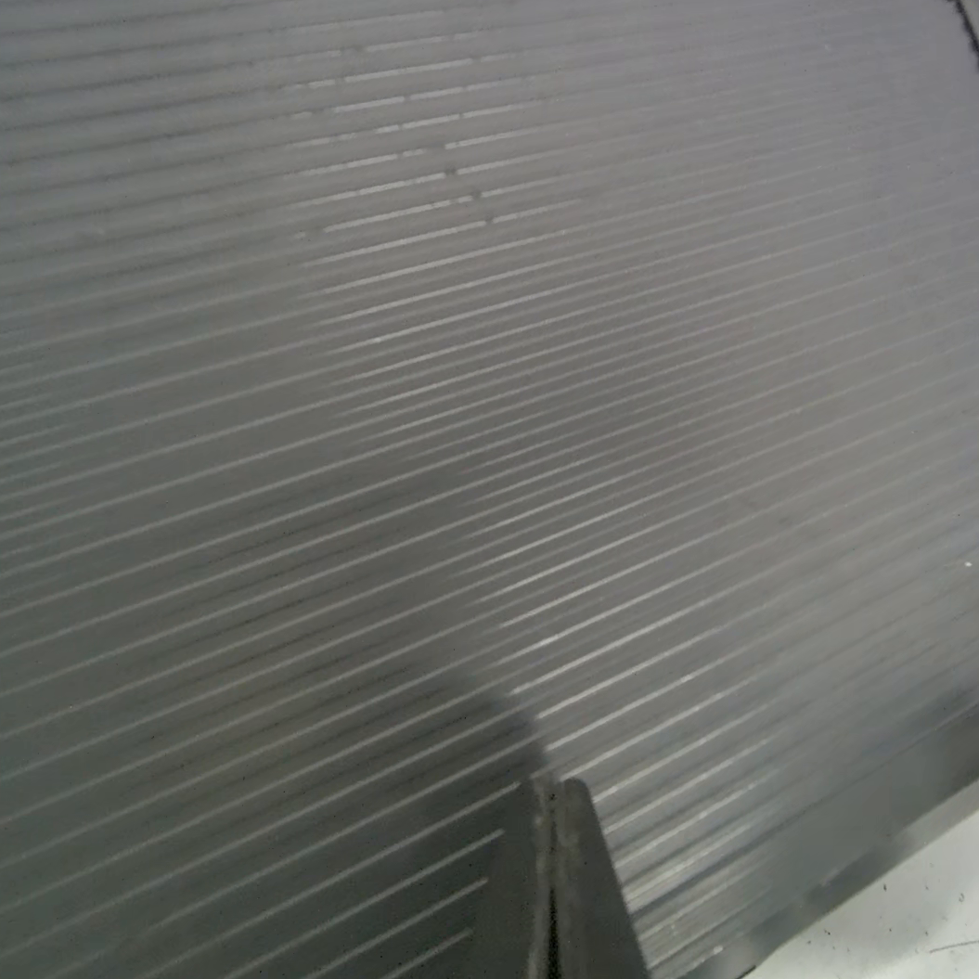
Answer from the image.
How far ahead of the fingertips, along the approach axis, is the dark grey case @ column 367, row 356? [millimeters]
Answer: 37 millimeters
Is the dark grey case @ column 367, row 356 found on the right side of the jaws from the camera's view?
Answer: no
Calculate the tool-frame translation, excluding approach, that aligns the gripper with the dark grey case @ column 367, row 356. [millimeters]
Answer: left 26 millimeters, up 54 millimeters
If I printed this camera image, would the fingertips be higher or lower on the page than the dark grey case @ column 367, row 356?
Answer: lower
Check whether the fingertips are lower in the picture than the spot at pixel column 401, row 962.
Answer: no
